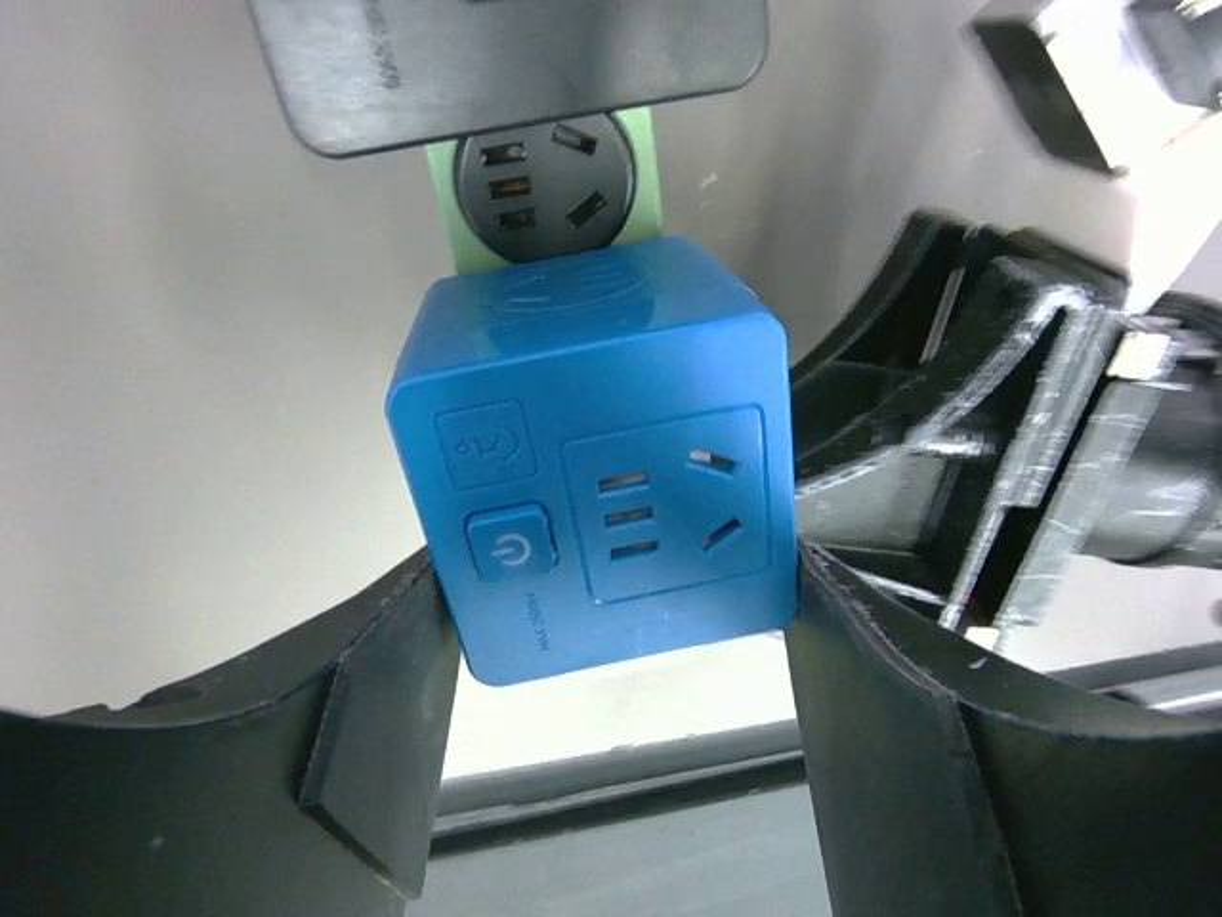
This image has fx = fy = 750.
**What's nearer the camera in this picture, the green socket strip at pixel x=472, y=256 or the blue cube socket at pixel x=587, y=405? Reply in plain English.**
Looking at the green socket strip at pixel x=472, y=256 and the blue cube socket at pixel x=587, y=405, the camera sits closer to the blue cube socket.

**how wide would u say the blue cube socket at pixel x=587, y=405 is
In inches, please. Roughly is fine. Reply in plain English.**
To fit around the blue cube socket at pixel x=587, y=405, the fingers should spread 2 inches.

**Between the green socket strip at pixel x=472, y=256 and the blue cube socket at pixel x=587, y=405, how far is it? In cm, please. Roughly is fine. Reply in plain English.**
The real-world distance between the blue cube socket at pixel x=587, y=405 and the green socket strip at pixel x=472, y=256 is approximately 6 centimeters.

